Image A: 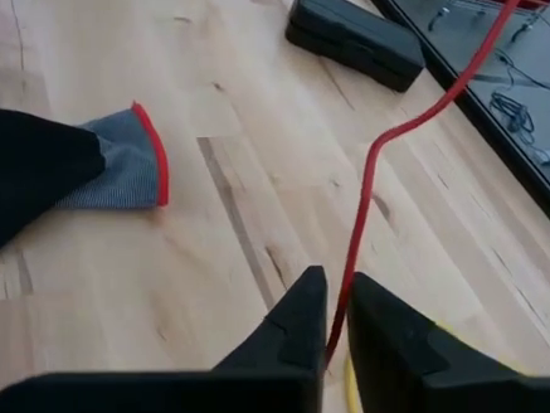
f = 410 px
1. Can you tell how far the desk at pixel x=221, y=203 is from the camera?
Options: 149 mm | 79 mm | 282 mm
282 mm
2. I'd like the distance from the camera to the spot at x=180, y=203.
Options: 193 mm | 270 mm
270 mm
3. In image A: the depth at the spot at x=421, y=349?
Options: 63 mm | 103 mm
63 mm
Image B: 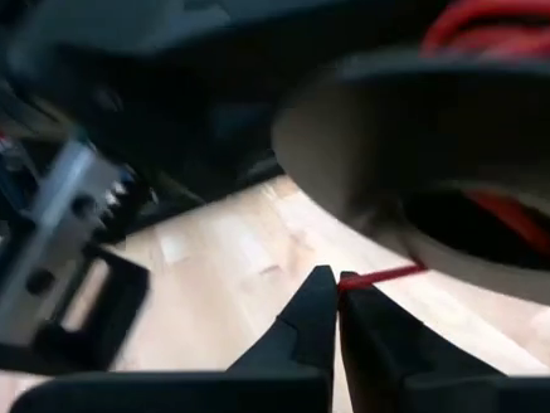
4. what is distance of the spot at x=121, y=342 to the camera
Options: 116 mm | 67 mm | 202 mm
116 mm
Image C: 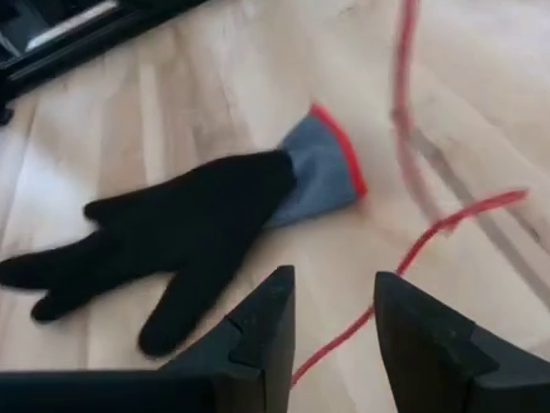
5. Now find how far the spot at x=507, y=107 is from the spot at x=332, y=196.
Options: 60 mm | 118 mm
118 mm
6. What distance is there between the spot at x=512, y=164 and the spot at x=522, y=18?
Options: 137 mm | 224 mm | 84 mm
137 mm
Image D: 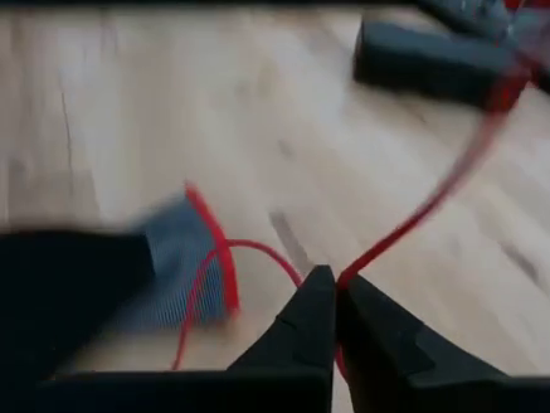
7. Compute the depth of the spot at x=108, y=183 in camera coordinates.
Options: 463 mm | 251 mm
251 mm
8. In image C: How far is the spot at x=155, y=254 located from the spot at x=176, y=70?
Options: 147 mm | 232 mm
232 mm
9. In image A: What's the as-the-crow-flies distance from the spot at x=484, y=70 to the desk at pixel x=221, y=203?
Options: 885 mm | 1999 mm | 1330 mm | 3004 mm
3004 mm
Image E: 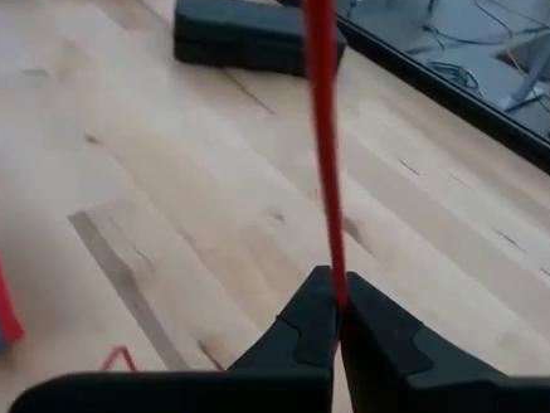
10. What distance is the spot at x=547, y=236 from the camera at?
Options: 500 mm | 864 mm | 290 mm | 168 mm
290 mm
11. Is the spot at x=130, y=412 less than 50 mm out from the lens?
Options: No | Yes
Yes
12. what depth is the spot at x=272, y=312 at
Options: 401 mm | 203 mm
203 mm
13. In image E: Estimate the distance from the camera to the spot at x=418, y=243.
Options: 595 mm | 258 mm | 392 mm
258 mm
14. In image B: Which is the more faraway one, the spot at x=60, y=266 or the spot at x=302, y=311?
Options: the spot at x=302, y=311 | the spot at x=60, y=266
the spot at x=60, y=266
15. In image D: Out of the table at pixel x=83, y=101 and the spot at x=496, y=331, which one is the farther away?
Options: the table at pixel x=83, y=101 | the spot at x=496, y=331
the table at pixel x=83, y=101
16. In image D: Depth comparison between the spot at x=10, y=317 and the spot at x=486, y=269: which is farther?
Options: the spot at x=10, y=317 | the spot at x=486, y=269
the spot at x=486, y=269
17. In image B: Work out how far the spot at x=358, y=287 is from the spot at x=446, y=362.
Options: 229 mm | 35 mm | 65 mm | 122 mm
35 mm
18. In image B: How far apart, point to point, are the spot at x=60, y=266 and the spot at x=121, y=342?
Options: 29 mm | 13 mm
29 mm
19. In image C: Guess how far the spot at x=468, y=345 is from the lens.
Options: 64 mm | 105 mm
64 mm
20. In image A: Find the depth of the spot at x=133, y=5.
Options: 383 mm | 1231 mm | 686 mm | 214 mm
383 mm
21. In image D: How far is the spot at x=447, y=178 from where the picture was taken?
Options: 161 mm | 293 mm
293 mm
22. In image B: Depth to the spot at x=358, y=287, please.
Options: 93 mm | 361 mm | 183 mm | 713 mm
93 mm
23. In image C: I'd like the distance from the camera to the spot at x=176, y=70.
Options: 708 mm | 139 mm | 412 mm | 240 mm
412 mm
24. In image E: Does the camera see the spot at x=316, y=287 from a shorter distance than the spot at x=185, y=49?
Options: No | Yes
Yes
